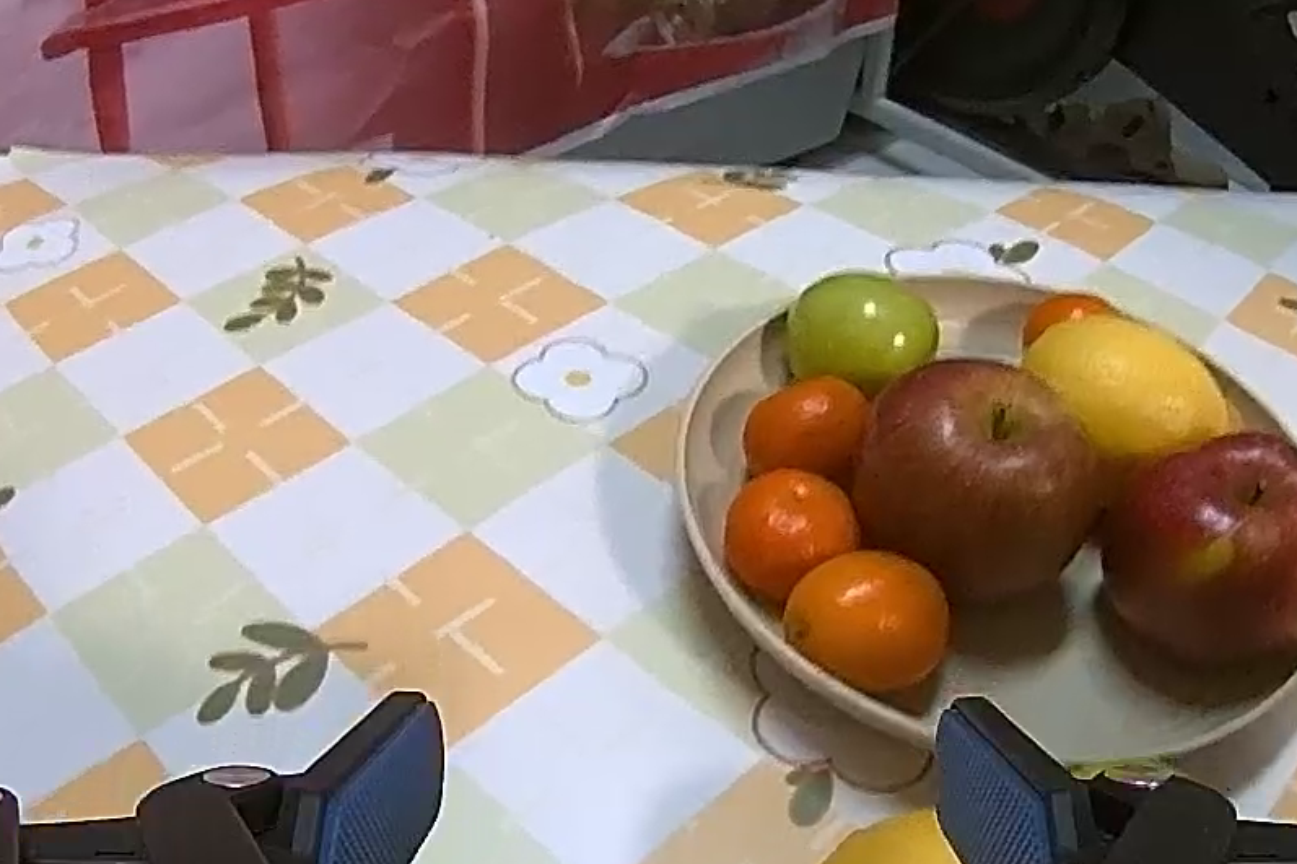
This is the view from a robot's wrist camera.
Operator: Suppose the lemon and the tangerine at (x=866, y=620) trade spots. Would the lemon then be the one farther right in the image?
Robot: No.
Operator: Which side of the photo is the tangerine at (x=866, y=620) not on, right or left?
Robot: Left.
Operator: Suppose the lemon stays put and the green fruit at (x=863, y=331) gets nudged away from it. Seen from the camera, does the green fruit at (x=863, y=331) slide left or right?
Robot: Left.
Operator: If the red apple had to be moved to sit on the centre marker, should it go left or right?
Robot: Left.
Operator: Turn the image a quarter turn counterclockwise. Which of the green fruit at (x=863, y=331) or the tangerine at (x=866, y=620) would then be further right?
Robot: The tangerine.
